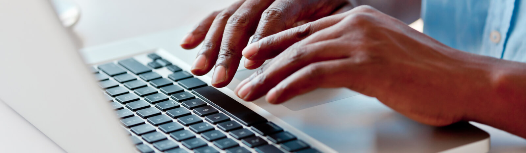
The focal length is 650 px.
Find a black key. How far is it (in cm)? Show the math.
Pixel: (228, 105)
Edge pixels: (194, 89), (265, 122)
Apparent size = √((265 − 194)² + (122 − 89)²) = 78 px
Physical size ≈ 7.0 cm
Distance from the camera = focal length × physical size ÷ apparent size = 650 × 7.0 ÷ 78 = 58.3 cm
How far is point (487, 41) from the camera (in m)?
0.854
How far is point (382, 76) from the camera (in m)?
0.540
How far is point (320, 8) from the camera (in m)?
0.843
